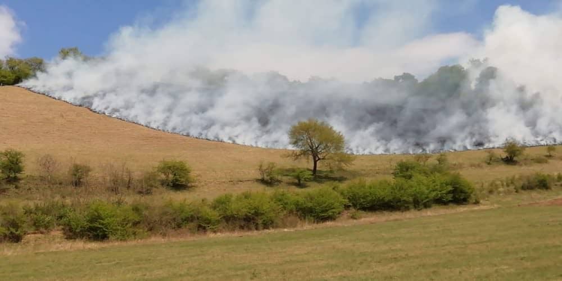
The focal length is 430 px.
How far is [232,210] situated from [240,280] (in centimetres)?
1604

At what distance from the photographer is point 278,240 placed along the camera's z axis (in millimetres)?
21656

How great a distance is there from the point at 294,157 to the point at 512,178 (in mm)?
25807

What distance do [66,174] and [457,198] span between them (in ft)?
120

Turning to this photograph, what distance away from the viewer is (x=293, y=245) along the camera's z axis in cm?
1906

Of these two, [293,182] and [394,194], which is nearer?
[394,194]

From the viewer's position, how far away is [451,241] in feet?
56.9

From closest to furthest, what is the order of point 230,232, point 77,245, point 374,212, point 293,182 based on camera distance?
point 77,245
point 230,232
point 374,212
point 293,182

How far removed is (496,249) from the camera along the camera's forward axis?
49.0ft

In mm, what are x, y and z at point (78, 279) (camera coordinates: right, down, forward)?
(-6452, 4412, 13609)

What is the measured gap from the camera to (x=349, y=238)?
20.7 m

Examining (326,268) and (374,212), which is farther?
(374,212)

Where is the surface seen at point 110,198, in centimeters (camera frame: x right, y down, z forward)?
(-1267, 433, 3184)

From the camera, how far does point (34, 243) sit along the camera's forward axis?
949 inches

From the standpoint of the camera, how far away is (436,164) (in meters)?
51.2

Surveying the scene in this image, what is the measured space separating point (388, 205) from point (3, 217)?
27330mm

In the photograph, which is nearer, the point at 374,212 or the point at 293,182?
the point at 374,212

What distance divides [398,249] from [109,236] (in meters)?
16.7

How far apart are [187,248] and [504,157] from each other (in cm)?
5832

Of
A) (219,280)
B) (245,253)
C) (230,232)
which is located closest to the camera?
(219,280)

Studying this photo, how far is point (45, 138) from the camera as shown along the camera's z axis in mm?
59594

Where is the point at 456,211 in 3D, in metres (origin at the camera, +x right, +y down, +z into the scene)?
(14.14, 5.72, 34.41)

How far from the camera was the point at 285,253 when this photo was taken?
16906mm
